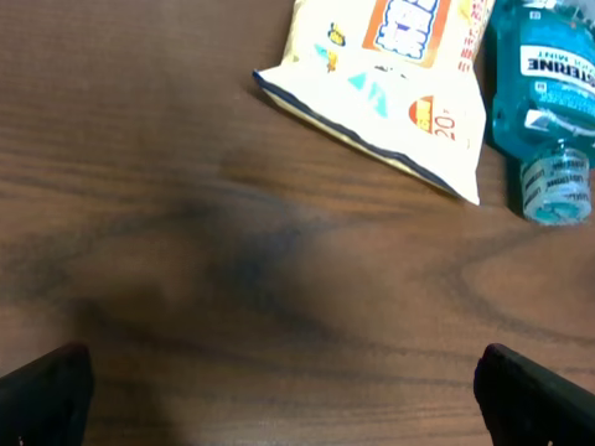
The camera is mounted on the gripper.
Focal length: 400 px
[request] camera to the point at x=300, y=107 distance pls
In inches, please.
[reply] The depth is 7.4 in.
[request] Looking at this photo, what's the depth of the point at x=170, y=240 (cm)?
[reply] It's 18.5 cm away.
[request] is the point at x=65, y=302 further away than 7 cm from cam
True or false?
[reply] True.
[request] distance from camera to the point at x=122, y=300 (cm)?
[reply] It's roughly 17.1 cm from the lens.
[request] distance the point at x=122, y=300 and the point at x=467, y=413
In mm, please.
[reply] ~168 mm
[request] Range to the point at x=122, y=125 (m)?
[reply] I'd say 0.198 m.
